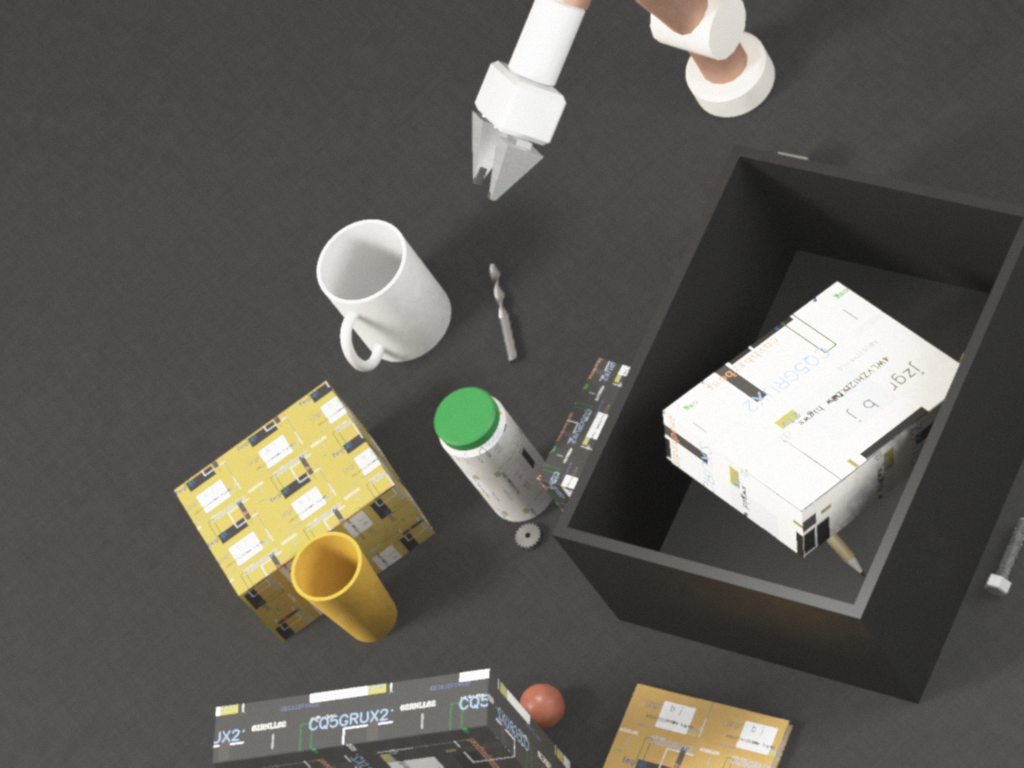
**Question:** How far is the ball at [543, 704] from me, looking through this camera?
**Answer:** ~12.3 ft

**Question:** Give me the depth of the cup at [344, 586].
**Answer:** ~12.7 ft

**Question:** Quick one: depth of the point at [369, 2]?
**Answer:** ~13.9 ft

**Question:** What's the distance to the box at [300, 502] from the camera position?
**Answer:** ~12.7 ft

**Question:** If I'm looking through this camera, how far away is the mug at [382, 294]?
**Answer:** ~12.9 ft

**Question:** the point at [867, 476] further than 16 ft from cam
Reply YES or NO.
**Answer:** NO

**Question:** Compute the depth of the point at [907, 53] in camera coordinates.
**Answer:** ~13.1 ft

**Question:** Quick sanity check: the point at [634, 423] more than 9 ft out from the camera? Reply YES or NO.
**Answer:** YES

